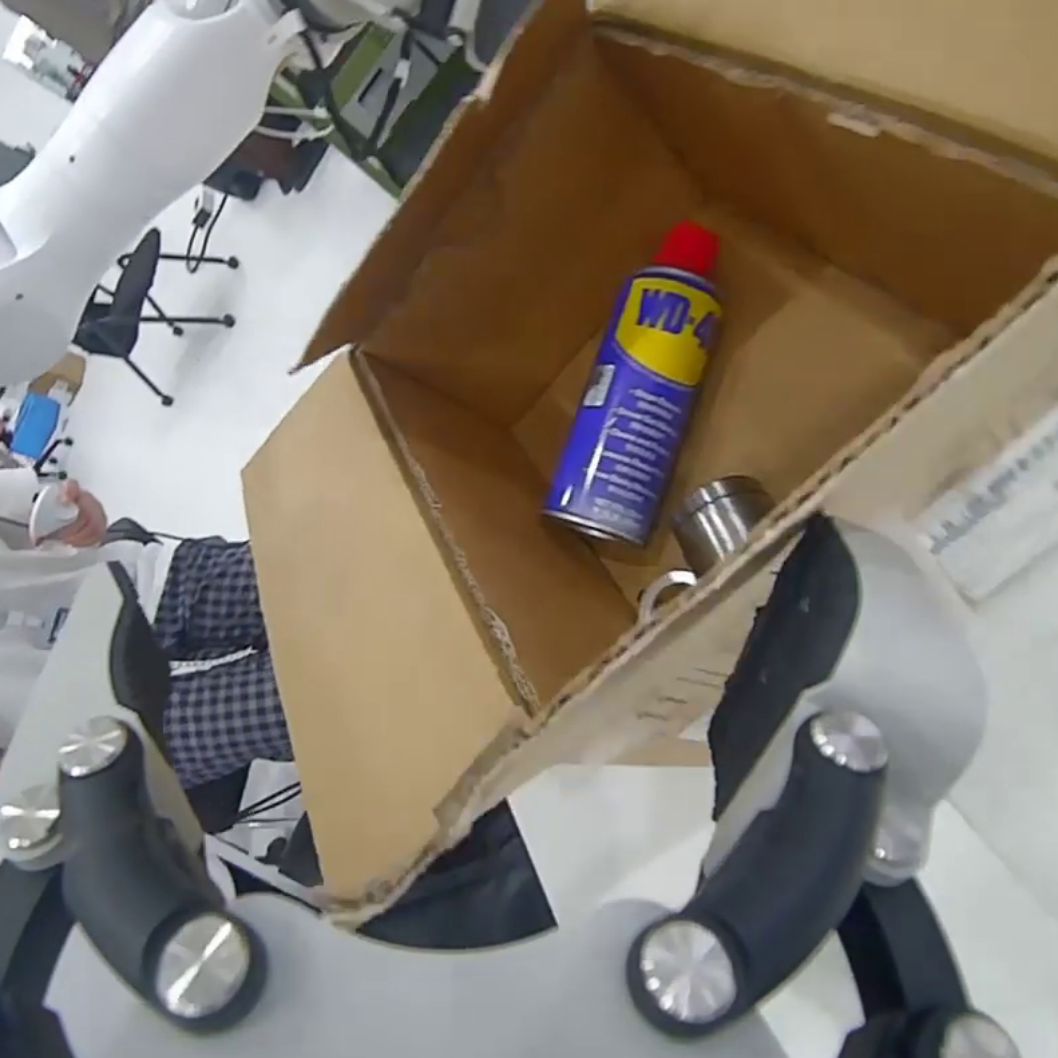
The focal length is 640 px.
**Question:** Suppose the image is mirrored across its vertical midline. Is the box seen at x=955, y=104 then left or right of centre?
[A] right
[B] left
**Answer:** B

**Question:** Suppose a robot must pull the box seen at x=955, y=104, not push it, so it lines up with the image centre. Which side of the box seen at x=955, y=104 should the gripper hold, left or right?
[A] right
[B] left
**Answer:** B

